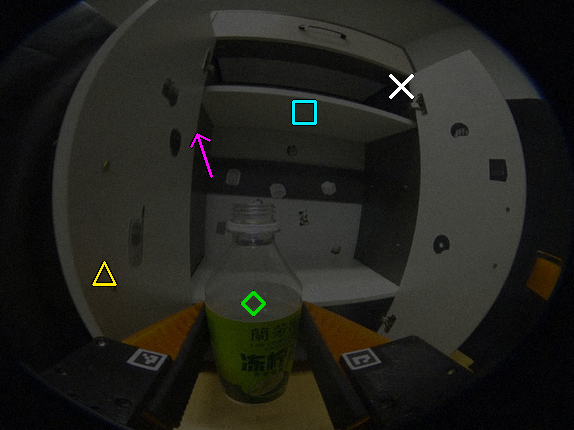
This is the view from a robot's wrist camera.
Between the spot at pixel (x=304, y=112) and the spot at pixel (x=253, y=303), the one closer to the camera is the spot at pixel (x=253, y=303).
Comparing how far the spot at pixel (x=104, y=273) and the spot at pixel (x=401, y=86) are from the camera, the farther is the spot at pixel (x=401, y=86).
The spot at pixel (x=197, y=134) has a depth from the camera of 15 inches.
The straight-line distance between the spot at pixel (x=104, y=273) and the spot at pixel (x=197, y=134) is 15 inches.
